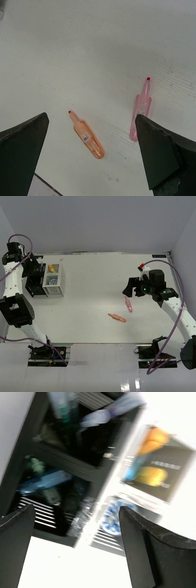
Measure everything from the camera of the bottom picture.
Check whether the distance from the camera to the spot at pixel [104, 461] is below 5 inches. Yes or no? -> no
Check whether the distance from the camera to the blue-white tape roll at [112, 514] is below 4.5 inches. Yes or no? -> no
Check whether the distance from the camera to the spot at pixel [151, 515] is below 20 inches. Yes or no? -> yes
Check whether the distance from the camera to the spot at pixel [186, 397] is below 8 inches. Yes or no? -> no
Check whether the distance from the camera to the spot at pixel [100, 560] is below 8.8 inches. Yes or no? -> no
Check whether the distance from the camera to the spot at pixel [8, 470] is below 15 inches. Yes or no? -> yes
